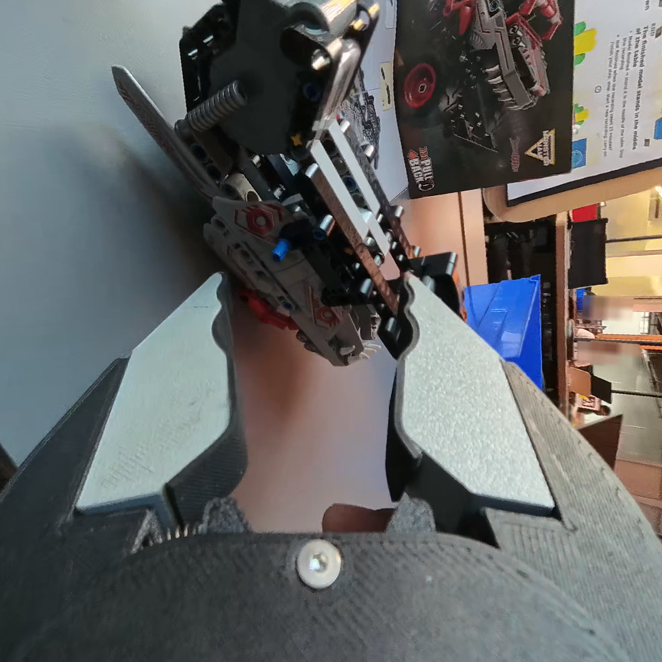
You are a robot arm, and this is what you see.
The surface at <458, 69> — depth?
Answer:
12.0 inches
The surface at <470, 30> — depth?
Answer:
11.3 inches
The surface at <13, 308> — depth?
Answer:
4.3 inches
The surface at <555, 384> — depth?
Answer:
78.6 inches
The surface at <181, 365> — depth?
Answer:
3.4 inches
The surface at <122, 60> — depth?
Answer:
5.1 inches
